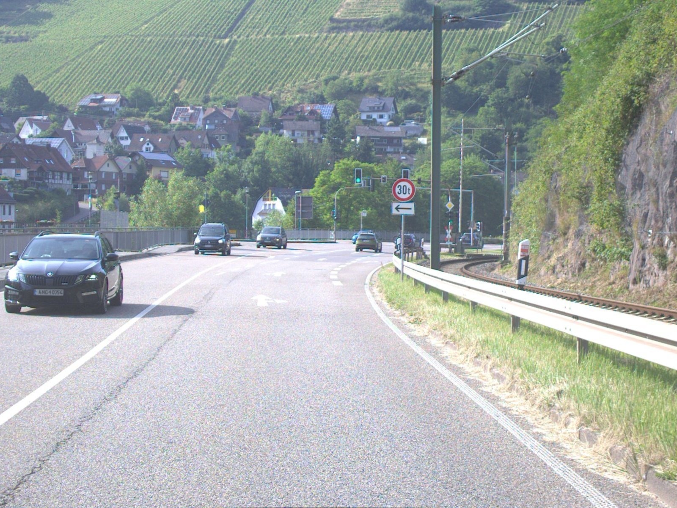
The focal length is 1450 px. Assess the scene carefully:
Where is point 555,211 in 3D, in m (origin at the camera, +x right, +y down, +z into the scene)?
(9.26, -1.79, 61.97)

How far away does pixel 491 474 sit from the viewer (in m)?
9.19

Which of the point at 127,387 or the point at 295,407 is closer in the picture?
the point at 295,407

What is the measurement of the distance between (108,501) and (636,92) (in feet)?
131

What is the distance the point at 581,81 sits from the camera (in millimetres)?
67100

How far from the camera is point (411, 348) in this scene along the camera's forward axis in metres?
18.9

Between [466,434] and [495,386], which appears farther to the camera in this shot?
[495,386]

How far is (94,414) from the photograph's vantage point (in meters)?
12.0

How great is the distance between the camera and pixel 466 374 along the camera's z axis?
1547cm

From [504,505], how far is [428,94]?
93.9ft

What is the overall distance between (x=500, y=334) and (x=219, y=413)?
616cm

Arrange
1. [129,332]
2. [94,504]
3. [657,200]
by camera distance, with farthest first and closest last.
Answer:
[657,200] → [129,332] → [94,504]

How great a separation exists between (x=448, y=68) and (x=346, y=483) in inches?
1203

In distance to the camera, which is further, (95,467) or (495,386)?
(495,386)

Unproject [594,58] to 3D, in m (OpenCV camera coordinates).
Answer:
(12.57, -9.52, 71.42)

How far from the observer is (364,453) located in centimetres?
1009

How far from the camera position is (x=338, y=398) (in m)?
13.2

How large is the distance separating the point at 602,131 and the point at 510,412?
42076mm

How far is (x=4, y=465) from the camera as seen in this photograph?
370 inches

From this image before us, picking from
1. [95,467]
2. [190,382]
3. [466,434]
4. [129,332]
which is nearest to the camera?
[95,467]

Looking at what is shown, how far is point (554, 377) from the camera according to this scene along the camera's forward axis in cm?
1249

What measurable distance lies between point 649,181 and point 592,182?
844 cm

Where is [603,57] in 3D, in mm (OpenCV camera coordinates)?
(11364, -8375, 62392)
